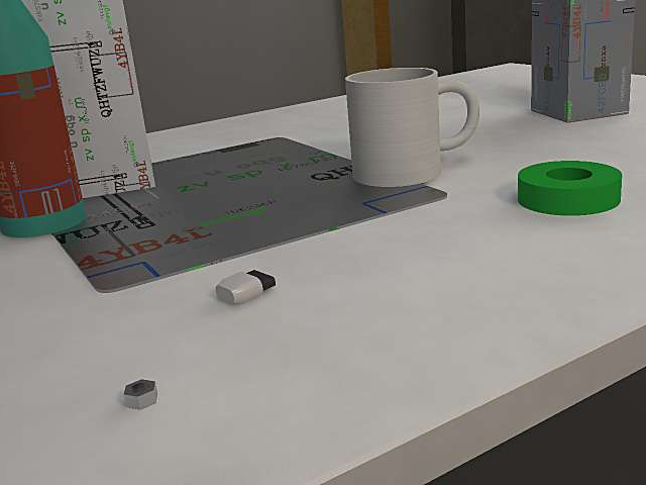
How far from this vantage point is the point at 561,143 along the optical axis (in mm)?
680

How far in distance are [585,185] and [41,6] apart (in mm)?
428

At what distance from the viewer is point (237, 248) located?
49.7 cm

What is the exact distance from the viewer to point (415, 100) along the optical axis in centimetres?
57.3

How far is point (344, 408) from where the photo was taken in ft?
1.026

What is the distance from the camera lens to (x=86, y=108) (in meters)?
0.618

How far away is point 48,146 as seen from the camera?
54.6cm

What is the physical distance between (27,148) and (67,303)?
15.2 cm

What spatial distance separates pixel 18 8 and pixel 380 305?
333 millimetres

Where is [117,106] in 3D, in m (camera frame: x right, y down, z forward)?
(-0.169, -0.112, 0.625)

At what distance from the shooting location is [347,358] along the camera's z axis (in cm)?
35.2

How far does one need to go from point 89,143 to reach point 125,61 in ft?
0.245

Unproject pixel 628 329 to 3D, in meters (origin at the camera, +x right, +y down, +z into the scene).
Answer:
(0.146, 0.042, 0.354)

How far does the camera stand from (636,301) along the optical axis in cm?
37.8

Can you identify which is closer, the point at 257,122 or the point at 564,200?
the point at 564,200

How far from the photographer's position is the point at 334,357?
1.161ft

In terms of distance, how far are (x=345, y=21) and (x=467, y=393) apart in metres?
2.702

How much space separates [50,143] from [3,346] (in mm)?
196

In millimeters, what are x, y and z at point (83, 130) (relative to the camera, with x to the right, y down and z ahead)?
(-197, -92, 623)
